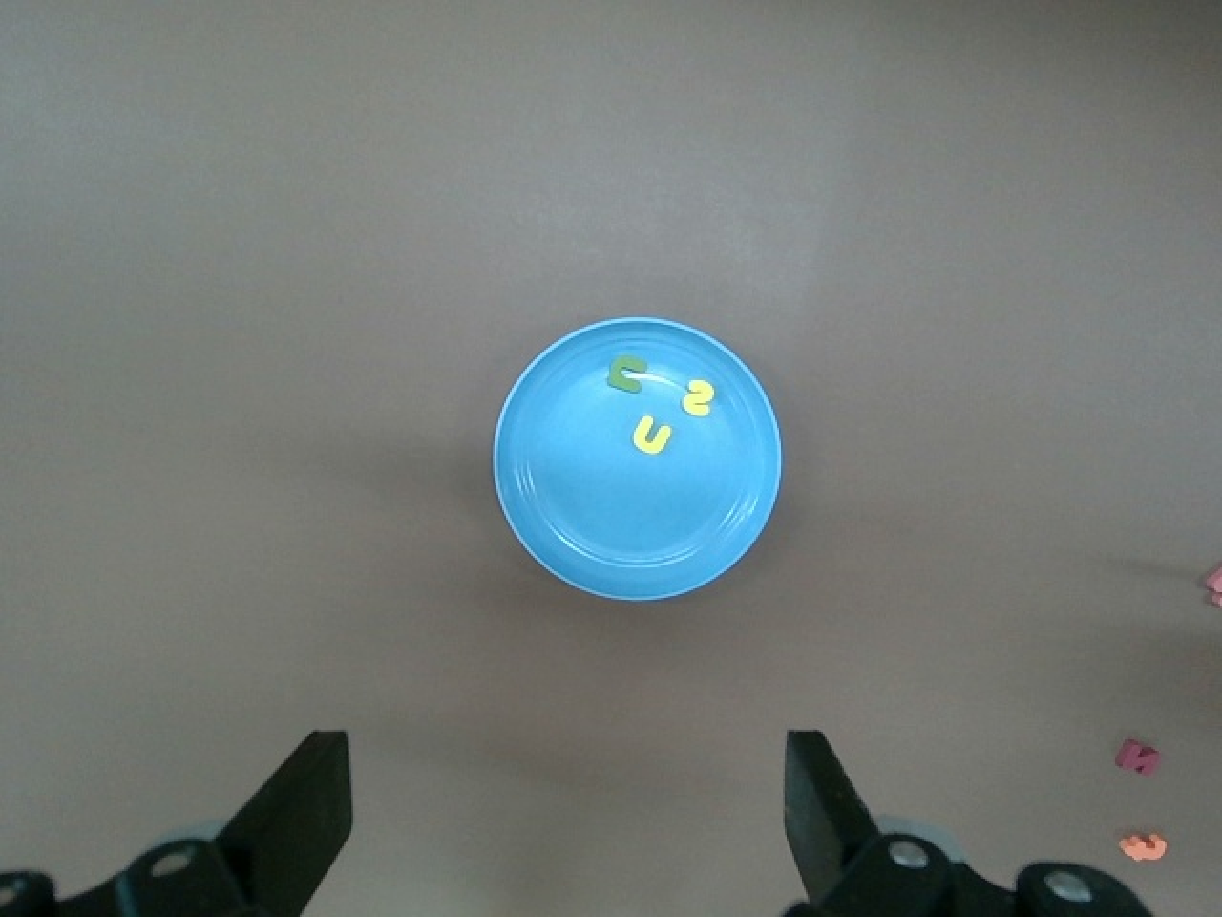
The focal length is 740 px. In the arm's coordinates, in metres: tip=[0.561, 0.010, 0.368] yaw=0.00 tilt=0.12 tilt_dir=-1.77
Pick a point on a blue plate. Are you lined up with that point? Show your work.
Blue plate: at (638, 438)
Where the gripper would land: (614, 448)
Error right in the picture ≈ 0.017 m
Error up in the picture ≈ 0.007 m
Picture right, in the arm's axes = (cos(yaw), sin(yaw)) = (cos(0.00), sin(0.00)) = (1.000, 0.000)
Picture up, in the arm's axes = (-sin(yaw), cos(yaw)) = (0.000, 1.000)
Move = error right × picture right + error up × picture up = 0.017 × (1.000, 0.000) + 0.007 × (0.000, 1.000) = (0.017, 0.007) m
New position = tip + move = (0.561, 0.010) + (0.017, 0.007) = (0.578, 0.017) m
Distance to move = √(0.017² + 0.007²) = 0.018 m
Lined up (within 0.02 m)? 0.018 < 0.02, so yes
